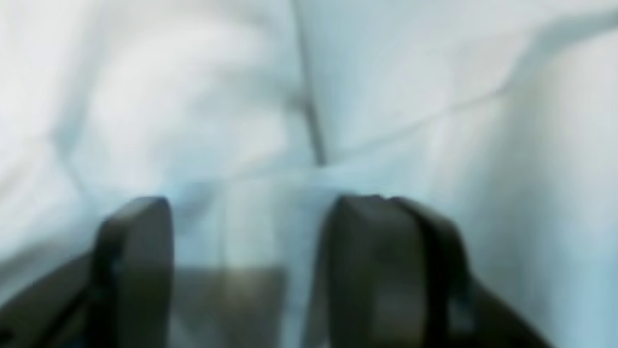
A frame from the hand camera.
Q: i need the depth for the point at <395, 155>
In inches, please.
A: 5.0 in
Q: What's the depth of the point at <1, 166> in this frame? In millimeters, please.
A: 114 mm
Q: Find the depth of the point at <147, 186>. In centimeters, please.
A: 11.9 cm
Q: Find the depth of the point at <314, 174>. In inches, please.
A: 4.8 in
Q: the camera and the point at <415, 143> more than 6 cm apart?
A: yep
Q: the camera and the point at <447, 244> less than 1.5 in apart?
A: nope
